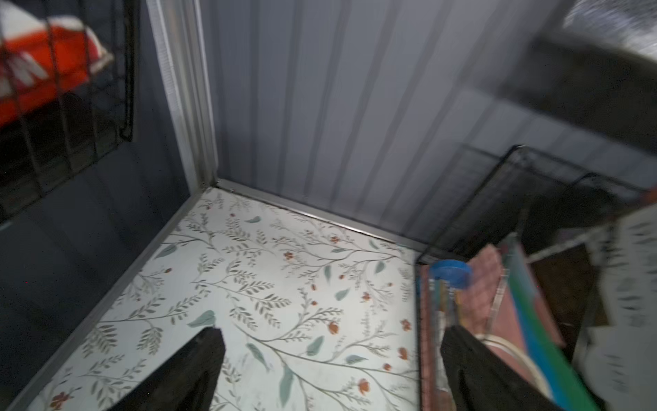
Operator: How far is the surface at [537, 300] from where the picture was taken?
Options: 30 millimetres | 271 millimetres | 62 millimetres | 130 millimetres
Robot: 271 millimetres
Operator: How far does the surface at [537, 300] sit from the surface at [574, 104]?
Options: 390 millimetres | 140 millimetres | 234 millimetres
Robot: 234 millimetres
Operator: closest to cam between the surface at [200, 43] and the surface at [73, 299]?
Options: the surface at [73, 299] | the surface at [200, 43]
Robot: the surface at [73, 299]
